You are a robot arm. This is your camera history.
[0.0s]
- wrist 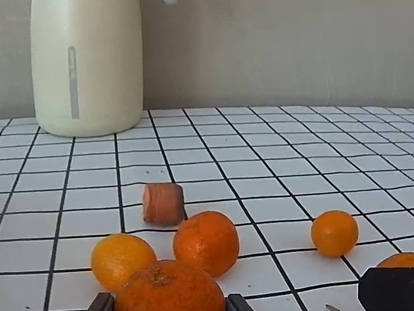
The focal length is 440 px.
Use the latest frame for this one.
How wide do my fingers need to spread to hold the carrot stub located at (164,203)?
The carrot stub located at (164,203) measures 29 mm across.

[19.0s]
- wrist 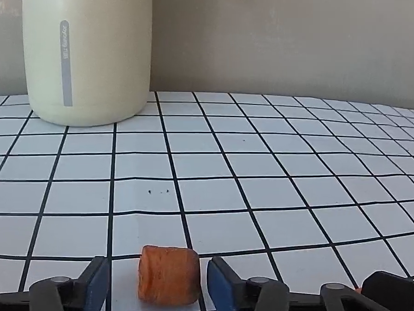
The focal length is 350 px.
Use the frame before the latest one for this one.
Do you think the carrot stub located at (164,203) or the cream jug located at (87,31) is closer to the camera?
Out of the carrot stub located at (164,203) and the cream jug located at (87,31), closest to the camera is the carrot stub.

